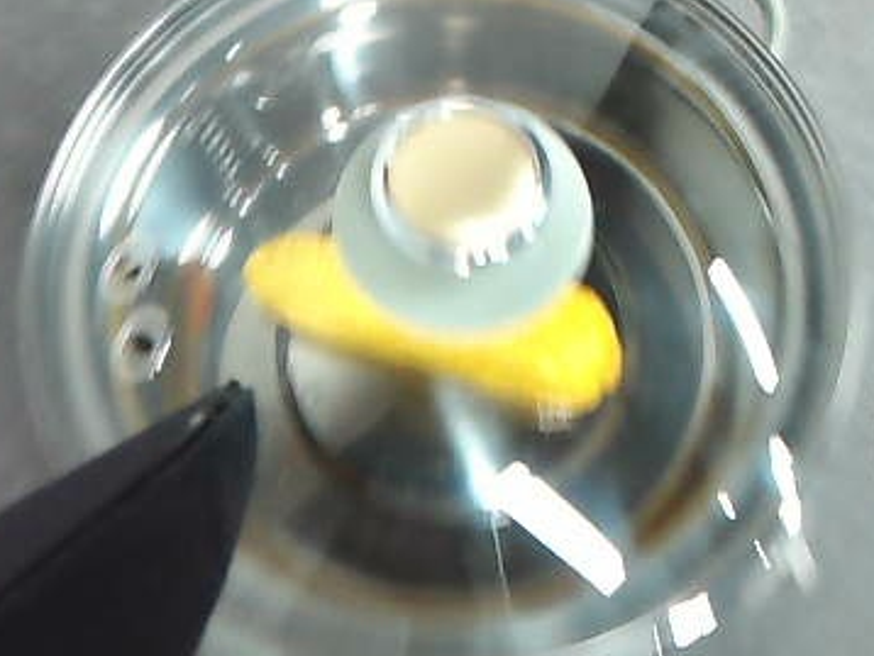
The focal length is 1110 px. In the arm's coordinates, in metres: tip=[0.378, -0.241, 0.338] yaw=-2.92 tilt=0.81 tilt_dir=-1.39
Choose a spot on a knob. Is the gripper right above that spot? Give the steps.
Knob: pixel (455, 210)
Where the gripper would land: (540, 593)
Gap right in the image ≈ -0.023 m
Gap up in the image ≈ 0.084 m
Image right, in the arm's axes = (cos(yaw), sin(yaw)) = (cos(-2.92), sin(-2.92)) = (-0.976, -0.220)
Image up, in the arm's axes = (-sin(yaw), cos(yaw)) = (0.220, -0.976)
Move = gap right × image right + gap up × image up = -0.023 × (-0.976, -0.220) + 0.084 × (0.220, -0.976) = (0.041, -0.077) m
Goal = tip + move = (0.378, -0.241) + (0.041, -0.077) = (0.419, -0.318) m
Length of the move = √(0.041² + (-0.077)²) = 0.087 m
Lined up (within 0.02 m)? 0.087 ≥ 0.02, so no
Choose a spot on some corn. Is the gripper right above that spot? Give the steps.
Corn: pixel (552, 354)
Where the gripper would land: (540, 593)
Gap right in the image ≈ 0.004 m
Gap up in the image ≈ 0.079 m
Image right, in the arm's axes = (cos(yaw), sin(yaw)) = (cos(-2.92), sin(-2.92)) = (-0.976, -0.220)
Image up, in the arm's axes = (-sin(yaw), cos(yaw)) = (0.220, -0.976)
Move = gap right × image right + gap up × image up = 0.004 × (-0.976, -0.220) + 0.079 × (0.220, -0.976) = (0.013, -0.078) m
Goal = tip + move = (0.378, -0.241) + (0.013, -0.078) = (0.391, -0.319) m
Length of the move = √(0.013² + (-0.078)²) = 0.079 m
Lined up (within 0.02 m)? 0.079 ≥ 0.02, so no
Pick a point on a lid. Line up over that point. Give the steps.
Lid: pixel (213, 191)
Where the gripper would land: (540, 593)
Gap right in the image ≈ -0.108 m
Gap up in the image ≈ 0.126 m
Image right, in the arm's axes = (cos(yaw), sin(yaw)) = (cos(-2.92), sin(-2.92)) = (-0.976, -0.220)
Image up, in the arm's axes = (-sin(yaw), cos(yaw)) = (0.220, -0.976)
Move = gap right × image right + gap up × image up = -0.108 × (-0.976, -0.220) + 0.126 × (0.220, -0.976) = (0.133, -0.099) m
Goal = tip + move = (0.378, -0.241) + (0.133, -0.099) = (0.511, -0.340) m
Length of the move = √(0.133² + (-0.099)²) = 0.166 m
Lined up to begin with (within 0.02 m)? 0.166 ≥ 0.02, so no
